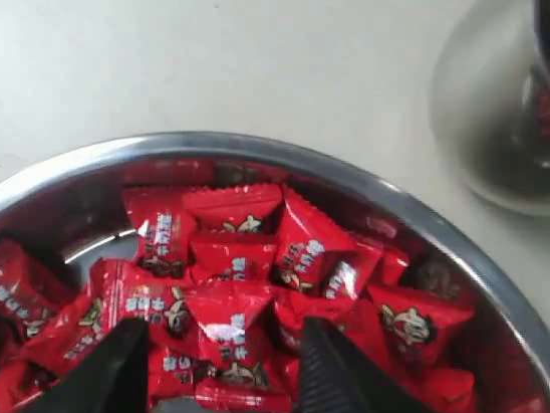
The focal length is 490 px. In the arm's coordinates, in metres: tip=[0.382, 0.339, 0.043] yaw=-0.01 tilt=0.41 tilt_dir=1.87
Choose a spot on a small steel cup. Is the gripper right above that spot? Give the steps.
Small steel cup: at (495, 132)
Where the gripper would land: (236, 328)
Offset right in the image ~ 0.067 m
Offset up in the image ~ 0.056 m
Image right, in the arm's axes = (cos(yaw), sin(yaw)) = (cos(-0.01), sin(-0.01)) = (1.000, -0.010)
Image up, in the arm's axes = (-sin(yaw), cos(yaw)) = (0.010, 1.000)
Move = offset right * image right + offset up * image up = 0.067 * (1.000, -0.010) + 0.056 * (0.010, 1.000) = (0.068, 0.055) m
Goal = tip + move = (0.382, 0.339) + (0.068, 0.055) = (0.450, 0.394) m
Length of the move = sqrt(0.068**2 + 0.055**2) = 0.087 m
Lined up (within 0.02 m)? 0.087 >= 0.02, so no
